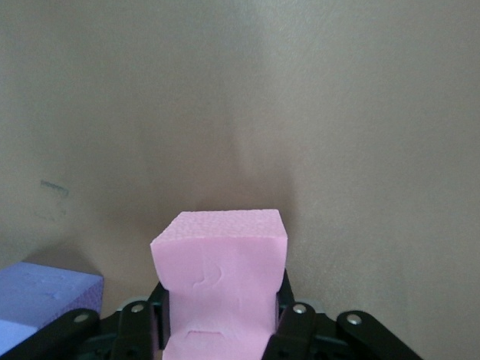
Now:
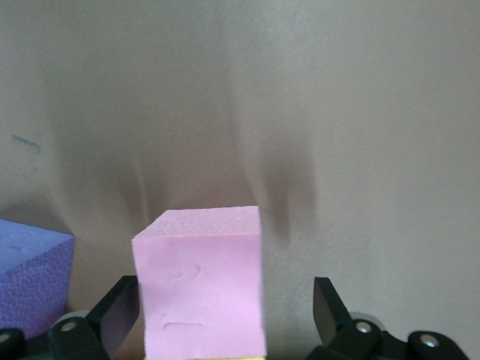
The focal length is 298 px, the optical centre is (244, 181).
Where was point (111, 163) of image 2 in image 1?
[137, 201]
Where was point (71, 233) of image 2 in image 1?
[100, 274]
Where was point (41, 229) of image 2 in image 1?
[70, 271]
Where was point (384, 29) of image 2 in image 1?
[401, 51]
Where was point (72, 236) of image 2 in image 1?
[101, 277]
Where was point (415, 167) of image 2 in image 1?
[446, 186]
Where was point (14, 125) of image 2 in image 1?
[42, 171]
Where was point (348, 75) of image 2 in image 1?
[368, 99]
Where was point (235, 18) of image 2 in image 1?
[250, 52]
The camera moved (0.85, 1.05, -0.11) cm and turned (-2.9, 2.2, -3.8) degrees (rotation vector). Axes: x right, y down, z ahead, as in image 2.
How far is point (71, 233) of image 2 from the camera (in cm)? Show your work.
In image 1: (100, 274)
Lens distortion: small
Without the rotation = (100, 274) rotated by (2.9, -2.2, 3.8) degrees = (82, 249)
Shift in y = 249 - 233 = 16 px
Pixels from centre = 249 - 181 = 68 px
Depth = (focal length × move down - pixels from centre × move ahead) / shift = (298 × 1.05 - 68 × (-0.11)) / 16 = (312.9 - (-7.48)) / 16 = 320.38 / 16 = 20.0 cm
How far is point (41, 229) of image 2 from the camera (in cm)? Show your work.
In image 1: (70, 271)
Lens distortion: small
Without the rotation = (70, 271) rotated by (2.9, -2.2, 3.8) degrees = (52, 245)
Shift in y = 245 - 229 = 16 px
Pixels from centre = 245 - 181 = 64 px
Depth = (focal length × move down - pixels from centre × move ahead) / shift = (298 × 1.05 - 64 × (-0.11)) / 16 = (312.9 - (-7.04)) / 16 = 319.94 / 16 = 20.0 cm
